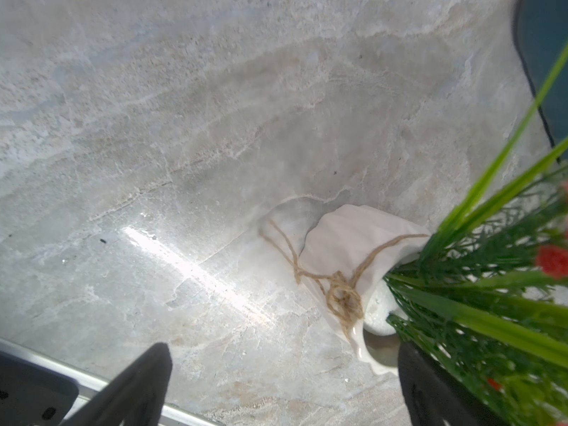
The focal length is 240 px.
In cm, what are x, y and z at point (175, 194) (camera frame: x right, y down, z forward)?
(-7.5, -1.2, 16.5)

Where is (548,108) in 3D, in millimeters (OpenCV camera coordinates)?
(262, -97, 238)

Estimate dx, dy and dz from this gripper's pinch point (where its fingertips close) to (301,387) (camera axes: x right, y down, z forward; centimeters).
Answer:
(1.8, 11.2, 14.2)

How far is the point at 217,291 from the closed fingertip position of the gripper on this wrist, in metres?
0.11

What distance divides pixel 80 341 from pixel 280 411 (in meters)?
0.19

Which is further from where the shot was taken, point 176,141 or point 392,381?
point 392,381

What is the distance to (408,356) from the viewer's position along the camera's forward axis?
87 millimetres

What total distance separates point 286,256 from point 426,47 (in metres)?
0.19

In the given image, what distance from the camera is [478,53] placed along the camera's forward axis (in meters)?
0.20

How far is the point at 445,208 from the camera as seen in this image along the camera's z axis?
0.765 feet

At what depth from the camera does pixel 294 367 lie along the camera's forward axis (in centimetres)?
22.9

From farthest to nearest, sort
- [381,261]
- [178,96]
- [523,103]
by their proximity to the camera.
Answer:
[523,103], [178,96], [381,261]

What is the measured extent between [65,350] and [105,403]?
159mm

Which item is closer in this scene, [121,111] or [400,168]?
[121,111]

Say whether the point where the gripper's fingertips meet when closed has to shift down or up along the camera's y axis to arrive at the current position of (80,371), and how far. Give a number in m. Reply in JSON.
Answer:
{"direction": "down", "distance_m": 0.058}

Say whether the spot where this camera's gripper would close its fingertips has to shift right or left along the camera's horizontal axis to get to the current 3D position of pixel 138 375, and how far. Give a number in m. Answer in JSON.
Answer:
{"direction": "left", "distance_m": 0.046}

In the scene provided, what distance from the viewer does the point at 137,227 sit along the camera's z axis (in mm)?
163

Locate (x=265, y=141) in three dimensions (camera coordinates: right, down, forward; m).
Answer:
(-0.014, -0.048, 0.173)

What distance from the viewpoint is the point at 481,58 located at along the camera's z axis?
206mm

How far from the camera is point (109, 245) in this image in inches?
6.35

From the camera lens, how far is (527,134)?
0.24 meters

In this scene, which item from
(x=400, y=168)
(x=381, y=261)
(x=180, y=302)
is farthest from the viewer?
(x=400, y=168)

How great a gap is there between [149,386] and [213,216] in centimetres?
11.0

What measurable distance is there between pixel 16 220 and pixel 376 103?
253 millimetres

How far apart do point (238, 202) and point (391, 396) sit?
286 mm

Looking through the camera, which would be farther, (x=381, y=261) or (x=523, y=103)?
(x=523, y=103)

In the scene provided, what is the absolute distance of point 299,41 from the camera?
164 millimetres
